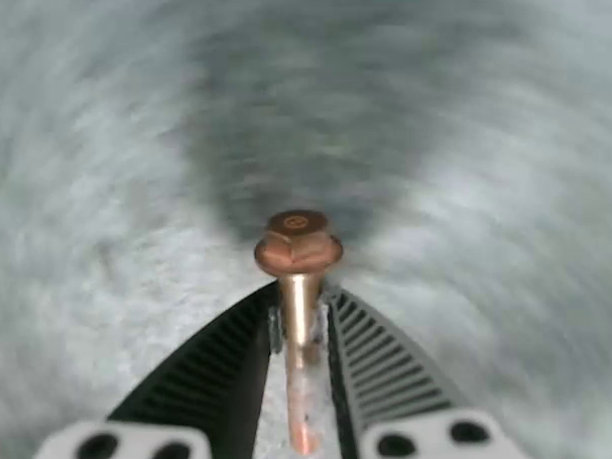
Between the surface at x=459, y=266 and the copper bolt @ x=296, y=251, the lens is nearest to the copper bolt @ x=296, y=251.
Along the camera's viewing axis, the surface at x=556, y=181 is 12.2 cm out.
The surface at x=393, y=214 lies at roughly 12.5 cm from the camera.
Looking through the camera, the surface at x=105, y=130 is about 11.6 cm away.
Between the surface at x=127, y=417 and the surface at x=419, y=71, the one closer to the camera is the surface at x=127, y=417.
